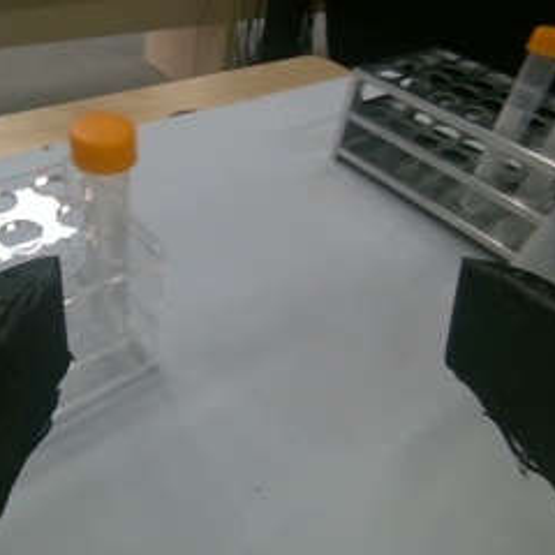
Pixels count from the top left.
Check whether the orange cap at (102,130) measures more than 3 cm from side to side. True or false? false
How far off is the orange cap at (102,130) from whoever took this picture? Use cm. It's roughly 15 cm from the lens.
